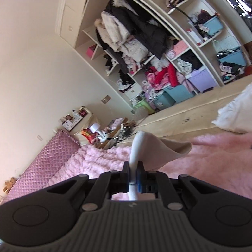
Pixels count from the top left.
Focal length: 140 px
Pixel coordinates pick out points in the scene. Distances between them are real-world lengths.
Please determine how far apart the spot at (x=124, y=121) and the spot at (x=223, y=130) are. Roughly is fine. 1.1 m
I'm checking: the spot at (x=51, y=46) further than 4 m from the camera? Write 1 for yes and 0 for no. 0
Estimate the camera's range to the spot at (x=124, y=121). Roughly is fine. 1.4 m
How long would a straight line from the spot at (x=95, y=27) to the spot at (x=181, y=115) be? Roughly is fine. 2.2 m
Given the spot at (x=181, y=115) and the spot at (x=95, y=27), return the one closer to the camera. the spot at (x=181, y=115)
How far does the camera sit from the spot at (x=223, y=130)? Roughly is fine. 0.4 m
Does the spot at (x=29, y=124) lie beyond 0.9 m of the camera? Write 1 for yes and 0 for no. 1
